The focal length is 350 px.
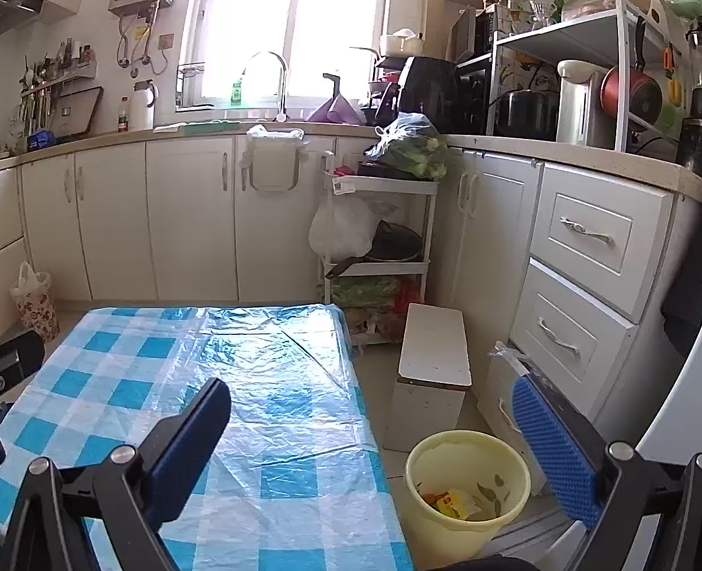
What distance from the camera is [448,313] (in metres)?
1.011

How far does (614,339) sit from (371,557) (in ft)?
1.690

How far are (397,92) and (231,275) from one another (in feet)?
3.209

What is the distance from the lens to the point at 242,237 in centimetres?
128.2

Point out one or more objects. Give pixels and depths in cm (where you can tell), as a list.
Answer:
- round yellow bin (465, 493): 57.5 cm
- worktop (237, 414)

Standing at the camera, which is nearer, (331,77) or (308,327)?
(308,327)

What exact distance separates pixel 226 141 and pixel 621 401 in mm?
1387

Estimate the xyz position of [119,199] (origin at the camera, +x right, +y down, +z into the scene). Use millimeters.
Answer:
(-937, -340, 1141)

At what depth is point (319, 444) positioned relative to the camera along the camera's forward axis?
347mm

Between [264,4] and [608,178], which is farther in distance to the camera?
[264,4]

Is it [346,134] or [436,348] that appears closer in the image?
[436,348]

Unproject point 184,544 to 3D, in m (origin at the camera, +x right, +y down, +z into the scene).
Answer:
(-0.148, 0.222, 0.213)

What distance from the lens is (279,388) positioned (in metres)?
0.432

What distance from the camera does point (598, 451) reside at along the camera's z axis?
0.061 m

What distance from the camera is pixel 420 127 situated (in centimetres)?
96.3

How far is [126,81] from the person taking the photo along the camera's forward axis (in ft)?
4.394

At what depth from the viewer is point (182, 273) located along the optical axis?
4.296 feet

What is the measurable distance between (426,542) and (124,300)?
146.5cm
